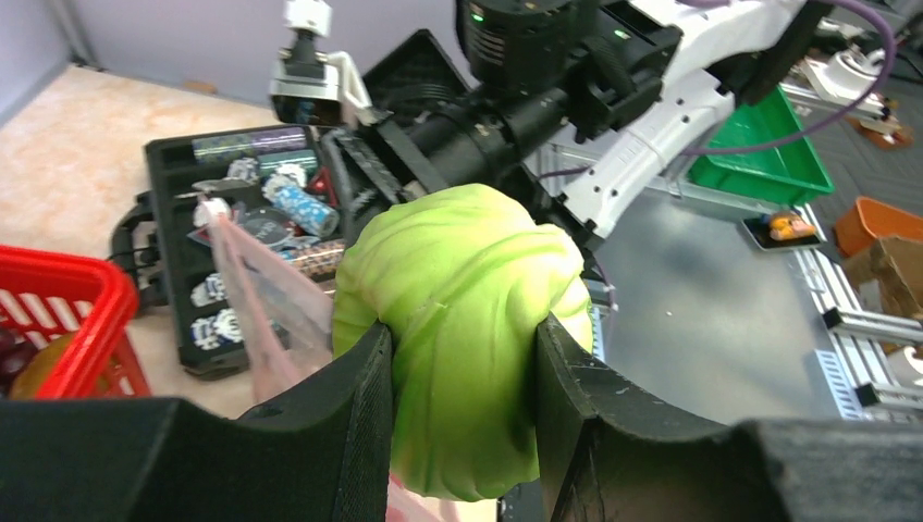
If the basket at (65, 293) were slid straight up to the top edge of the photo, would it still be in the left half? yes
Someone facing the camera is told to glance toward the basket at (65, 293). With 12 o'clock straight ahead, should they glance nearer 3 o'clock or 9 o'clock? 3 o'clock
